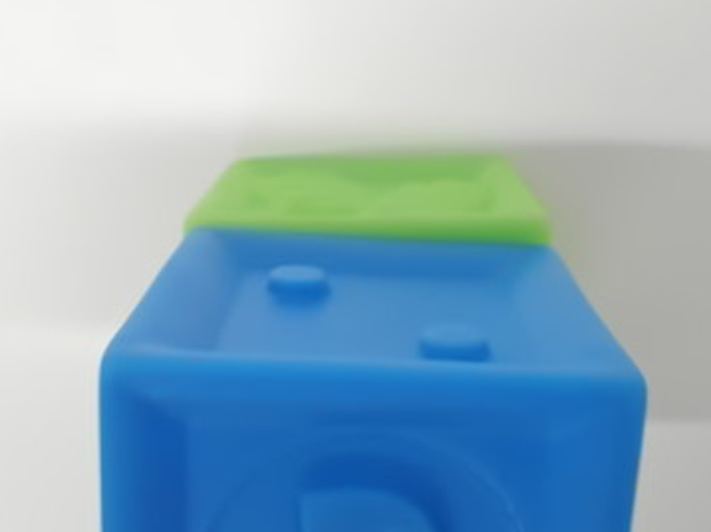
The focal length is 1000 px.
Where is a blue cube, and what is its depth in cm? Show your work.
Pixel: (374, 437)
Endpoints: (104, 496), (632, 496)
Size in the image = 632 − 104 = 528 px
Actual size ≈ 5.3 cm
Distance = focal length × actual size ÷ size in the image = 1000 × 5.3 ÷ 528 = 10.0 cm
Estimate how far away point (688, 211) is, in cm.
20.0
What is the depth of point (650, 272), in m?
0.203
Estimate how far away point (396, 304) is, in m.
0.121
